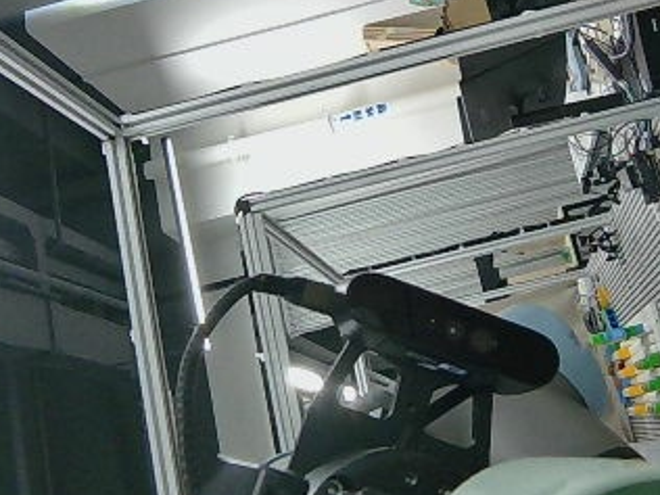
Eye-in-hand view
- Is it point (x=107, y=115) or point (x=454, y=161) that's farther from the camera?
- point (x=454, y=161)
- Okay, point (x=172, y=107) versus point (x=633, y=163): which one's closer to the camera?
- point (x=172, y=107)
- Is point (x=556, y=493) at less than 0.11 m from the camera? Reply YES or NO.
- NO
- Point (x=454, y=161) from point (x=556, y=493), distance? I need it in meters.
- 1.90 m
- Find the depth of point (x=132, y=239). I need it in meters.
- 1.50 m
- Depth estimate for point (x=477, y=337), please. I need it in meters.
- 0.35 m
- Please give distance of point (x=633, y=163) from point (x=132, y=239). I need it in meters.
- 1.27 m
